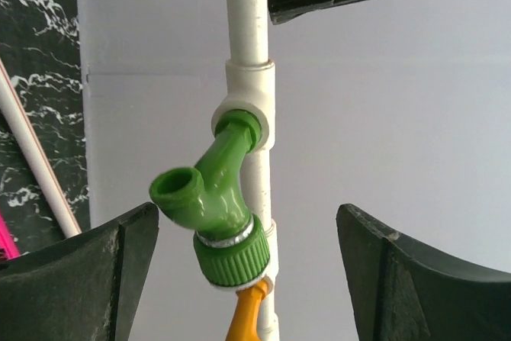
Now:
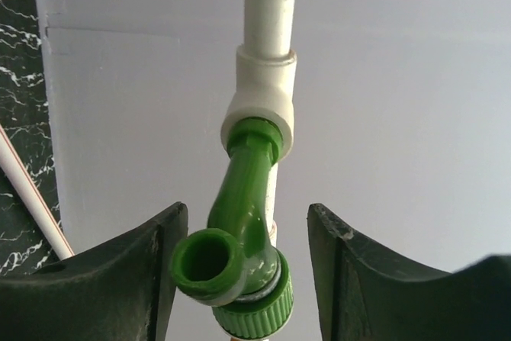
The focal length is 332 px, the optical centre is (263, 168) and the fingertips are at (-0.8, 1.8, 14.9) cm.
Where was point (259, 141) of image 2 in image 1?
[239, 126]
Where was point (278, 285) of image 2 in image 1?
[250, 235]
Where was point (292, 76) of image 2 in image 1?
[271, 80]
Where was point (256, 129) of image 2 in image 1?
[236, 117]
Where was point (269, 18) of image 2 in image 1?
[246, 33]
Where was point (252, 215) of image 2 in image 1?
[223, 175]
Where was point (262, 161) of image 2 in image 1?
[240, 140]
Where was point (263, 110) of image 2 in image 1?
[243, 103]
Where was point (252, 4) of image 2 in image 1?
[232, 23]
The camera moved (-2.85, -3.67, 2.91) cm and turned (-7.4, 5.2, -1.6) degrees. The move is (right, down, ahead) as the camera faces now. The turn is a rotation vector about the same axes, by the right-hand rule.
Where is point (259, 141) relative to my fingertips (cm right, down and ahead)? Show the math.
In image 1: (239, 126)
Lens distortion: small
Without the rotation = (239, 126) rotated by (7.4, -5.2, 1.6) degrees = (209, 80)
Shift in y = 80 - 141 = -61 px
Pixels from centre = 80 - 168 = -88 px
Depth = (focal length * move down - pixels from centre * move ahead) / shift = (332 * (-3.67) - (-88) * 2.91) / (-61) = (-1218.44 - (-256.08)) / (-61) = -962.36 / (-61) = 15.8 cm
Right of the camera = (x - centre x) * depth / focal length = (259 - 263) * 15.8 / 332 = -0.2 cm
Down from the camera = (y - centre y) * depth / focal length = (141 - 168) * 15.8 / 332 = -1.3 cm
Offset = (right, down, depth) - fingertips = (-0.2, -1.3, 15.8) - (-0.8, 1.8, 14.9) = (0.6, -3.1, 0.9) cm
Would the fingertips close on that exact spot? no
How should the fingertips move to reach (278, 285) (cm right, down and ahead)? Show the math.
In image 1: (250, 235)
Lens distortion: small
Without the rotation = (250, 235) rotated by (7.4, -5.2, 1.6) degrees = (219, 191)
Shift in y = 191 - 285 = -94 px
Pixels from centre = 191 - 168 = 23 px
Depth = (focal length * move down - pixels from centre * move ahead) / shift = (332 * (-3.67) - 23 * 2.91) / (-94) = (-1218.44 - 66.93) / (-94) = -1285.37 / (-94) = 13.7 cm
Right of the camera = (x - centre x) * depth / focal length = (278 - 263) * 13.7 / 332 = 0.6 cm
Down from the camera = (y - centre y) * depth / focal length = (285 - 168) * 13.7 / 332 = 4.8 cm
Offset = (right, down, depth) - fingertips = (0.6, 4.8, 13.7) - (-0.8, 1.8, 14.9) = (1.4, 3.0, -1.2) cm
Would the fingertips close on that exact spot? maybe
